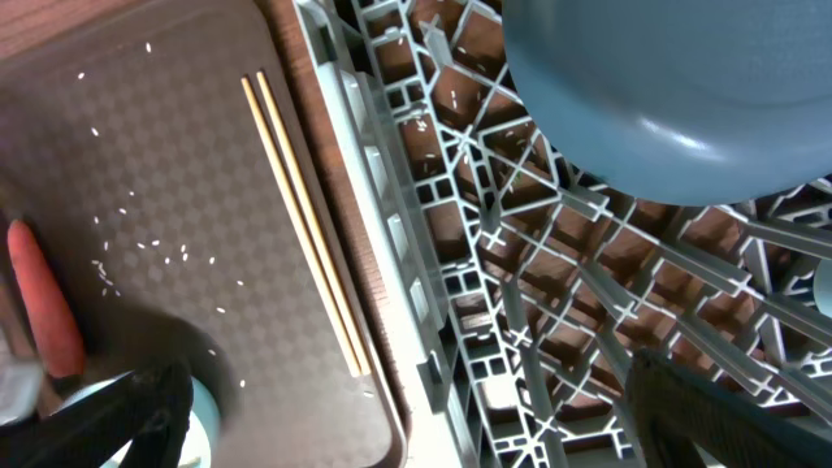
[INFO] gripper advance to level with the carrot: 8.1 inches
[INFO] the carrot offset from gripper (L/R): left by 11.6 inches
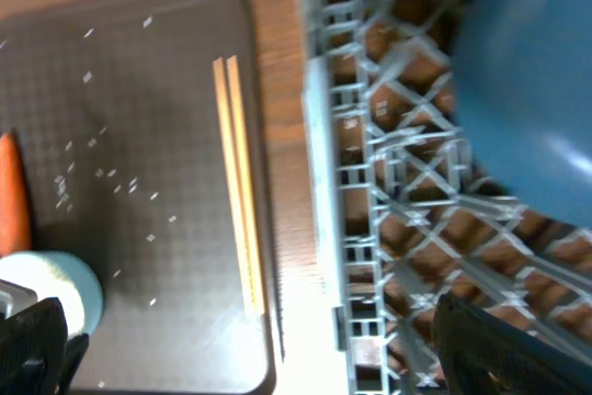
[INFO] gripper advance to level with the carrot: 10.3 inches
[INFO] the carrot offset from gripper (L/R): left by 9.9 inches
